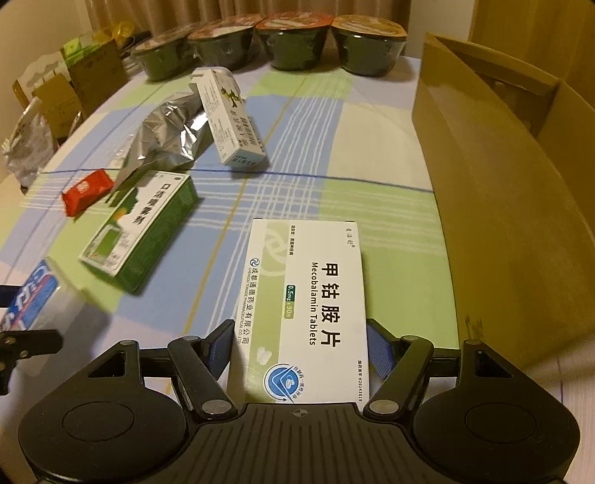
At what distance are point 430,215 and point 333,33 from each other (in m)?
0.356

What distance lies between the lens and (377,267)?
209 millimetres

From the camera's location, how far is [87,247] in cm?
19.4

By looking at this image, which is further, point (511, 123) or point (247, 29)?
point (247, 29)

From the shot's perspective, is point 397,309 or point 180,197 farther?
point 180,197

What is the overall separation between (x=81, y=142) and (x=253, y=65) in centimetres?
34.7

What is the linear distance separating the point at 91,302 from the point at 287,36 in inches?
17.63

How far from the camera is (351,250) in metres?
0.159

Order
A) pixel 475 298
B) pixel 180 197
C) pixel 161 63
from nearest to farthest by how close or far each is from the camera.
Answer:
pixel 475 298 → pixel 180 197 → pixel 161 63

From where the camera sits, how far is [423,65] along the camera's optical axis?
0.846 ft

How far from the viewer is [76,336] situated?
0.178 meters

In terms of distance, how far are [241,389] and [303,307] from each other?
49 millimetres

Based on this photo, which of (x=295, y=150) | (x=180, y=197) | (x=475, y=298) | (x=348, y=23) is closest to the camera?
(x=475, y=298)

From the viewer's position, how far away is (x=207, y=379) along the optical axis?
2.63 inches

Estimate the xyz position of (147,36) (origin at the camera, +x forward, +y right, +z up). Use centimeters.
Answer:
(110.0, -80.7, 113.2)

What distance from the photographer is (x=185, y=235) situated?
0.773ft

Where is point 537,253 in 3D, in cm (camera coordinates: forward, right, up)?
(9.2, 10.3, -0.3)

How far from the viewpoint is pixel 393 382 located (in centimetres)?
6.5

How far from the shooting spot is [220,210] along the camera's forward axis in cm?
25.1

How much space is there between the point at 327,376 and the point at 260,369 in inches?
1.19

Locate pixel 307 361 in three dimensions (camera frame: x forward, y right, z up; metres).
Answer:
(0.120, 0.005, -0.053)

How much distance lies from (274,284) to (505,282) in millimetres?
122

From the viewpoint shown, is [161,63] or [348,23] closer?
[348,23]
